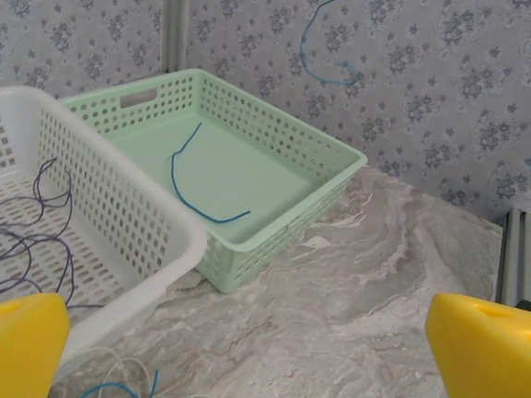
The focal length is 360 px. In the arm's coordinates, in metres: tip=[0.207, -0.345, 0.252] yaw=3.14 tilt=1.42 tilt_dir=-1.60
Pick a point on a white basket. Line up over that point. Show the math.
White basket: at (132, 238)
Where the gripper would land: below the picture
Error right in the picture: about -0.084 m
Error up in the picture: about 0.198 m
Picture right, in the arm's axes = (cos(yaw), sin(yaw)) = (cos(3.14), sin(3.14)) = (-1.000, 0.002)
Picture up, in the arm's axes = (-sin(yaw), cos(yaw)) = (-0.002, -1.000)
Move = error right * picture right + error up * picture up = -0.084 * (-1.000, 0.002) + 0.198 * (-0.002, -1.000) = (0.084, -0.198) m
Goal = tip + move = (0.207, -0.345) + (0.084, -0.198) = (0.291, -0.543) m
Length of the move = sqrt(0.084^2 + (-0.198)^2) = 0.215 m
Lined up before the move (within 0.02 m)? 0.215 >= 0.02, so no
